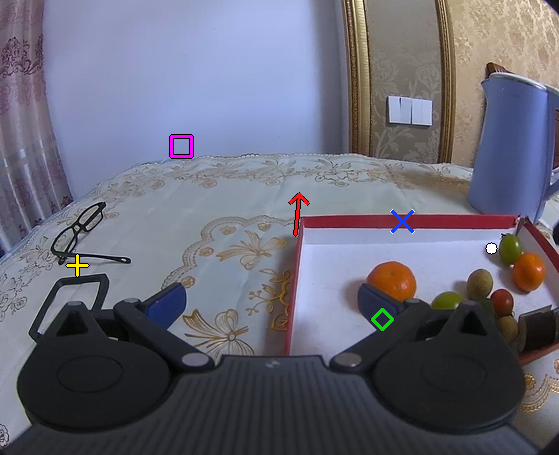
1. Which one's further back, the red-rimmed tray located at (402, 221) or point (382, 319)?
Comparing point (382, 319) and the red-rimmed tray located at (402, 221), the more distant object is the red-rimmed tray located at (402, 221).
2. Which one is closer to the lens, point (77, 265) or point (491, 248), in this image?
Measured from the camera, the closer of point (77, 265) and point (491, 248) is point (491, 248).
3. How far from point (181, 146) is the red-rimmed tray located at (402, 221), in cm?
The straight-line distance between the red-rimmed tray located at (402, 221) and point (181, 146) is 82.5 cm.
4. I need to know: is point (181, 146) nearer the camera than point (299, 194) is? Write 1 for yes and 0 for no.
0
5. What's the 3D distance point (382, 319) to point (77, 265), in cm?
The Euclidean distance from point (382, 319) to point (77, 265) measures 36.1 cm.
